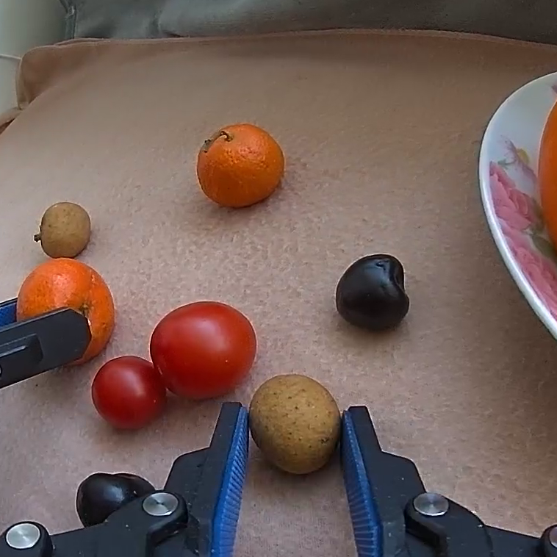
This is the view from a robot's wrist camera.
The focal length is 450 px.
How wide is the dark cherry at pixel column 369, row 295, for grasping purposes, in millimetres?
Approximately 22 millimetres
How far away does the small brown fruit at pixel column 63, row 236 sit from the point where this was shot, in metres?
Approximately 0.198 metres
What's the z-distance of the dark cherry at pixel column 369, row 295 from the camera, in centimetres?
Approximately 13.5 centimetres
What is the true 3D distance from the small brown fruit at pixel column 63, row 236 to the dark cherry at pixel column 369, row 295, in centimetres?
Approximately 15.0 centimetres
